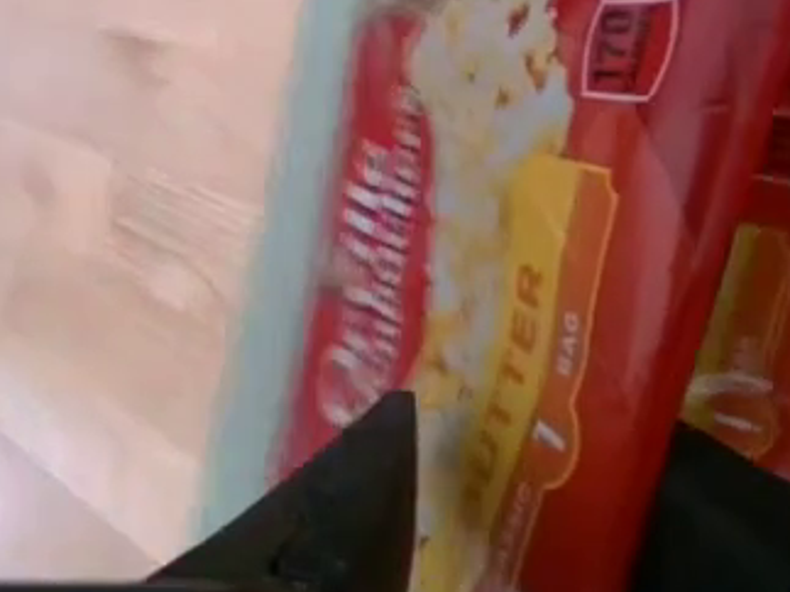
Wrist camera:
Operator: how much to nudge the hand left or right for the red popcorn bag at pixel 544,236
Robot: 4 mm right.
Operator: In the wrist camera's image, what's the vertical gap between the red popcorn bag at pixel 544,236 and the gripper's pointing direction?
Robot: 29 mm up.
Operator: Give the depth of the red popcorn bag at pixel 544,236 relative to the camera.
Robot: Around 94 mm.
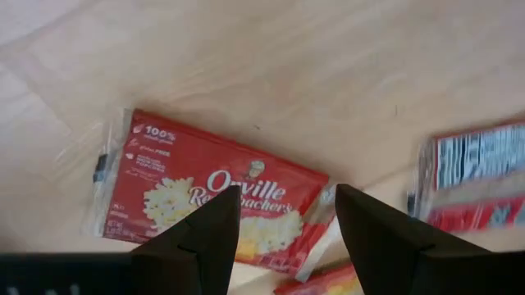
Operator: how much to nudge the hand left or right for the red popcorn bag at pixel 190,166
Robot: 55 mm left.
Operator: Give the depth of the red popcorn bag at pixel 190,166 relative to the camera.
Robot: Around 162 mm.
